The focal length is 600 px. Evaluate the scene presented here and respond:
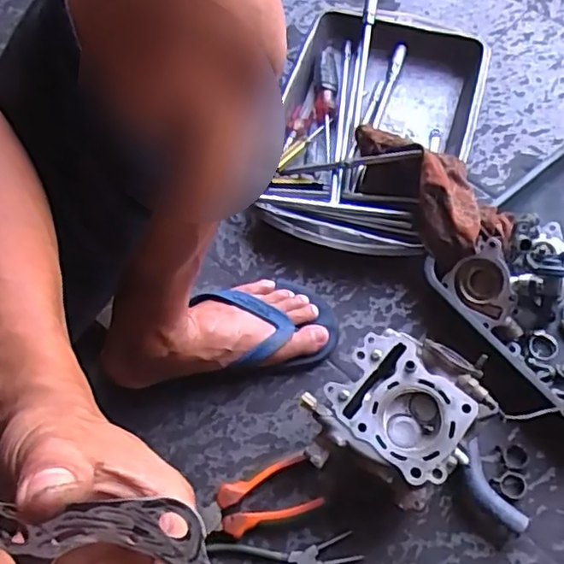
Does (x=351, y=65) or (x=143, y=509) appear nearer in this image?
(x=143, y=509)

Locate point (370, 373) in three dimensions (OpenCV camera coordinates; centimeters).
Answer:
(8.5, 8.9, 57.6)

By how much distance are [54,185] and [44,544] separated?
0.786 ft

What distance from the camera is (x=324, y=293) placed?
714 millimetres

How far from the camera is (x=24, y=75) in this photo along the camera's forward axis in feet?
1.14

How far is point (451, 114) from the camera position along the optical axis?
2.641 ft

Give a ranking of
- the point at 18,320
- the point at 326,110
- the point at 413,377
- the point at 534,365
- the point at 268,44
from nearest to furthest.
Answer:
the point at 18,320 < the point at 268,44 < the point at 413,377 < the point at 534,365 < the point at 326,110

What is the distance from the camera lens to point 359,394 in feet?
1.86

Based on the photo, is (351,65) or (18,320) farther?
(351,65)

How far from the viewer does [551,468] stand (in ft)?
2.03

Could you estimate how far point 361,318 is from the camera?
2.293 ft

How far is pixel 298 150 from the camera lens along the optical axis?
0.78 m

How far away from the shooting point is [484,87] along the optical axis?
0.78m

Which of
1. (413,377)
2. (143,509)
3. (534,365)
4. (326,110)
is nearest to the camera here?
(143,509)

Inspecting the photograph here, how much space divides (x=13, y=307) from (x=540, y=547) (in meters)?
0.55

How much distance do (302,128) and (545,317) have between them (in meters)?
0.38

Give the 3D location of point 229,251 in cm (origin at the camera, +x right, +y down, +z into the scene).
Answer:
(-6.6, -3.8, 74.3)

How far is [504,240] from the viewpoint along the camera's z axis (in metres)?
0.67

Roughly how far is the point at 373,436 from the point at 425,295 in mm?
211

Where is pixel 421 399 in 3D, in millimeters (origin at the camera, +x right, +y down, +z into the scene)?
(130, 110, 556)

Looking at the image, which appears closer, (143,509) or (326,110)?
(143,509)

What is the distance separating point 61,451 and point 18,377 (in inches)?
4.04

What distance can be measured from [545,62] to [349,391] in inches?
22.50
